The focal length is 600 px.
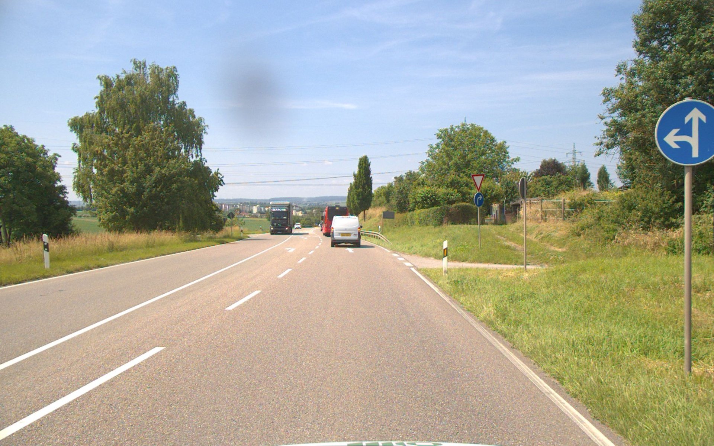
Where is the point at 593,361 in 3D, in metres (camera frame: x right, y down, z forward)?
(2.36, 1.38, 6.14)

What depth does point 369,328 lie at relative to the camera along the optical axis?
28.9 ft

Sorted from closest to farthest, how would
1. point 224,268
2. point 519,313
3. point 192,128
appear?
point 519,313, point 224,268, point 192,128

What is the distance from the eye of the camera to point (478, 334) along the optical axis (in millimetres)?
8504

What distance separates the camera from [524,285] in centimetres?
1424

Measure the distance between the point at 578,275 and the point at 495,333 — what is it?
5.88m

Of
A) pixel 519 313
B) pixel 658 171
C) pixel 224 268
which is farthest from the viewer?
pixel 658 171

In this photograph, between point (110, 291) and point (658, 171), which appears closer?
point (110, 291)

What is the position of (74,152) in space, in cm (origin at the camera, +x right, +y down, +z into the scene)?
(-2377, -527, 4952)

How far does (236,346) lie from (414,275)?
36.4 ft

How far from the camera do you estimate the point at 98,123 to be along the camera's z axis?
165ft

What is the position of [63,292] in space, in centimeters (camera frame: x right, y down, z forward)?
(-667, 155, 1338)

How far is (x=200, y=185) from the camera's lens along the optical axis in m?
53.9

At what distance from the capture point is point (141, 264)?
2267 centimetres

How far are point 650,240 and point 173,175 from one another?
31.0 meters

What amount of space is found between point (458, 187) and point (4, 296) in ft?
198

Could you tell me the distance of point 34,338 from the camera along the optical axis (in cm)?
798

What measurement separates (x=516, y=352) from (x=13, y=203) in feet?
210

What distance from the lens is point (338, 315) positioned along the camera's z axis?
32.8 feet

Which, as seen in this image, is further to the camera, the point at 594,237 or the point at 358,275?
the point at 594,237

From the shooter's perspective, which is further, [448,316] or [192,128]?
[192,128]

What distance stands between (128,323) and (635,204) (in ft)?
66.9

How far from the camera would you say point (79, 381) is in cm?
578
